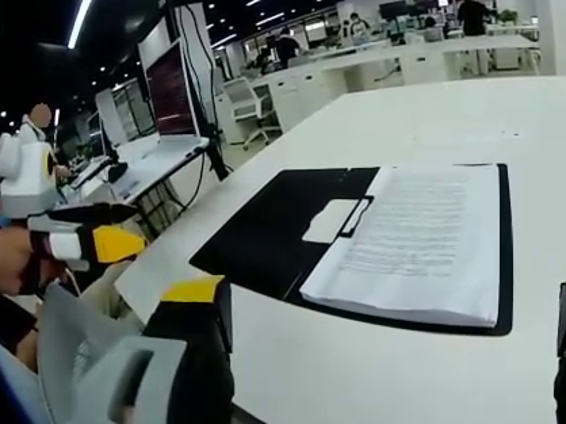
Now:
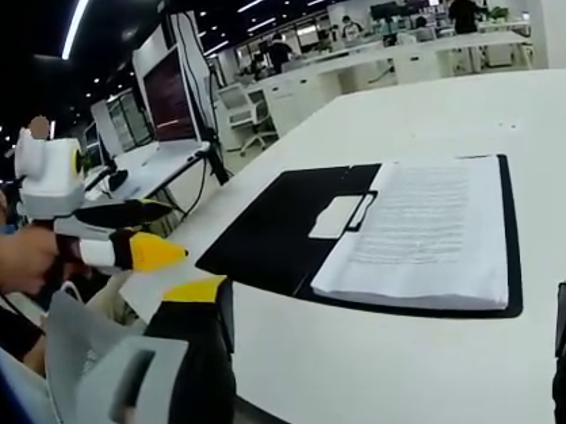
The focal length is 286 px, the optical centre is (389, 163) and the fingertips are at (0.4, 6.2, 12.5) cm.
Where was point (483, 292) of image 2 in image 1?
[472, 308]
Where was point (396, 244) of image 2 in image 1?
[388, 253]
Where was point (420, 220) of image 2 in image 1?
[414, 229]
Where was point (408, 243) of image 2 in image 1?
[400, 252]
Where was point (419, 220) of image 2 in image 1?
[413, 229]
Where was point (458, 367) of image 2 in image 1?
[443, 383]
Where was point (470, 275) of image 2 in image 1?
[460, 290]
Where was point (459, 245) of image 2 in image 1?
[452, 258]
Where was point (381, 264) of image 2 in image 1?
[371, 273]
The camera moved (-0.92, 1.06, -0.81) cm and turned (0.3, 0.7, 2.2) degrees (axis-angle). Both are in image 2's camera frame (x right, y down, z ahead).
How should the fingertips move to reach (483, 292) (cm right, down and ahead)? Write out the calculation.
Match in image 1: (472, 308)
Lens distortion: too large to triangulate
Depth by eye ≈ 24.0 cm
Right of the camera ≈ 8.8 cm
Down from the camera ≈ 12.1 cm
From the fingertips = (right, down, depth) - fingertips = (8.8, 12.1, 24.0) - (0.4, 6.2, 12.5) = (8.4, 5.9, 11.5) cm
Between the fingers? no
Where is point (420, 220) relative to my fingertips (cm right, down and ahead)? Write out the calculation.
Match in image 1: (414, 229)
Lens distortion: small
Without the rotation = (414, 229) rotated by (-0.3, -0.7, -2.2) degrees = (413, 230)
Disparity in y = 230 - 220 = 10 px
Pixels from centre = 230 - 163 = 67 px
Depth = (focal length * move down - pixels from centre * move ahead) / disparity = (286 * 1.06 - 67 * (-0.81)) / 10 = (303.16 - (-54.27)) / 10 = 357.43 / 10 = 35.7 cm
Right of the camera = (x - centre x) * depth / focal length = (420 - 389) * 35.7 / 286 = 3.9 cm
Down from the camera = (y - centre y) * depth / focal length = (220 - 163) * 35.7 / 286 = 7.1 cm
From the fingertips = (right, down, depth) - fingertips = (3.9, 7.1, 35.7) - (0.4, 6.2, 12.5) = (3.5, 0.9, 23.2) cm
Between the fingers? no
